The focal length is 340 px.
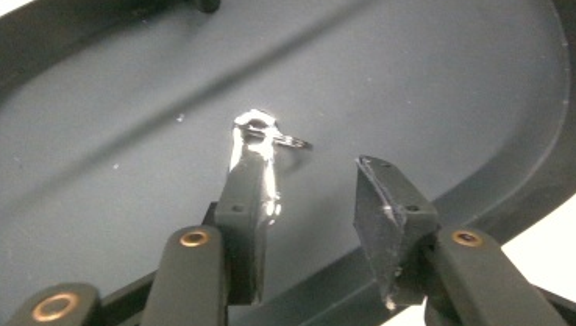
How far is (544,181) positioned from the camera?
14.9 cm

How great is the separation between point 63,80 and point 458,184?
0.176 m

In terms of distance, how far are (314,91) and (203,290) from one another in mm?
109

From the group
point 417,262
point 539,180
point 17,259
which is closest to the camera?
point 417,262

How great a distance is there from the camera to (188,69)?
0.143m

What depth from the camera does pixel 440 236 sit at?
72 mm

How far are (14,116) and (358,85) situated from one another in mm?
145

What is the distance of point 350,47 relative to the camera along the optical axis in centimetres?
15.2

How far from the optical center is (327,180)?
146mm

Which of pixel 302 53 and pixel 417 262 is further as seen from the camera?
pixel 302 53

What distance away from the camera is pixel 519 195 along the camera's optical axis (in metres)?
0.154

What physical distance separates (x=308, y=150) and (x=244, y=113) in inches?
1.25

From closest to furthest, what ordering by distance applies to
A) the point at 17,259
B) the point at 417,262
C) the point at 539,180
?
the point at 417,262 → the point at 17,259 → the point at 539,180

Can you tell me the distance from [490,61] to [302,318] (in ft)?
0.477

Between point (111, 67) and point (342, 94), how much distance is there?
0.100 m

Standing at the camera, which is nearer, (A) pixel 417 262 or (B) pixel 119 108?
(A) pixel 417 262

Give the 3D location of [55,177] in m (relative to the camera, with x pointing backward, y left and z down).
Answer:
(-0.134, 0.095, 0.006)

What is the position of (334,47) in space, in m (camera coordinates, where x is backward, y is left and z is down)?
(-0.152, -0.021, -0.052)

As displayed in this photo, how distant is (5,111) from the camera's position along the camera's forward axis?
0.133 meters

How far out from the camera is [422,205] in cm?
7.7

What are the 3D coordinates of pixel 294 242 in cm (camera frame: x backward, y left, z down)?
(-14.3, -0.3, 3.4)

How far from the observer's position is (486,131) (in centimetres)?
15.7

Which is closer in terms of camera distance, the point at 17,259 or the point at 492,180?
the point at 17,259
